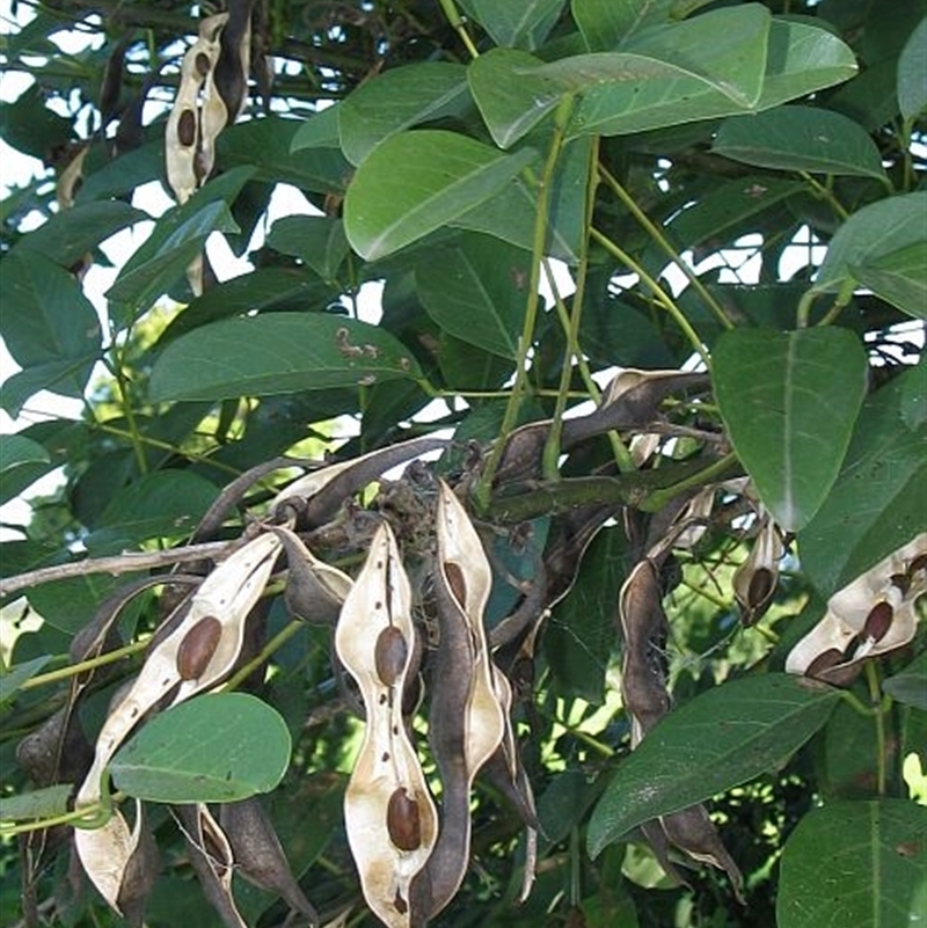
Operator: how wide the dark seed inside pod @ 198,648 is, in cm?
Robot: I'd estimate 0.7 centimeters.
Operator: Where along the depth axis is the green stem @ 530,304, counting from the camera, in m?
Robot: Looks like 0.614 meters.
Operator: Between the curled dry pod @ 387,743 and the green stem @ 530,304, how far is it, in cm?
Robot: Estimated: 10.4 centimeters.
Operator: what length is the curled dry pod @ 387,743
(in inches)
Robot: close to 3.2 inches
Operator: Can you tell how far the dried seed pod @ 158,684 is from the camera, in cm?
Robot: Around 58.2 centimeters.
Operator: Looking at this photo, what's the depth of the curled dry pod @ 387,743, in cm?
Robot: Somewhere near 57.8 centimeters.
